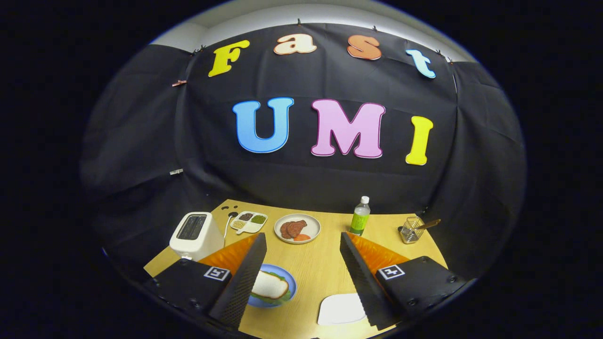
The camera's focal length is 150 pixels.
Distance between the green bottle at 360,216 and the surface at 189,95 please Around 50.9 inches.
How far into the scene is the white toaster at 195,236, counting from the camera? Around 13.3 inches.
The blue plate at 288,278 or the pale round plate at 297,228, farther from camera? The pale round plate.
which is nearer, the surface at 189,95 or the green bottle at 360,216 The green bottle at 360,216.
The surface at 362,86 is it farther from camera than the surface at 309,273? Yes.
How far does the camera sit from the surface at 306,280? Around 14.8 inches.
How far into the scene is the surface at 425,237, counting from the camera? Around 19.5 inches.
